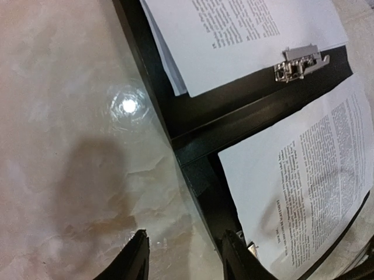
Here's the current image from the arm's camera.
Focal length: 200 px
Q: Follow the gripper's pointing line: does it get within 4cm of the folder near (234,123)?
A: no
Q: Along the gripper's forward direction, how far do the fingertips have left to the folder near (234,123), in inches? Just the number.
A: 2.8
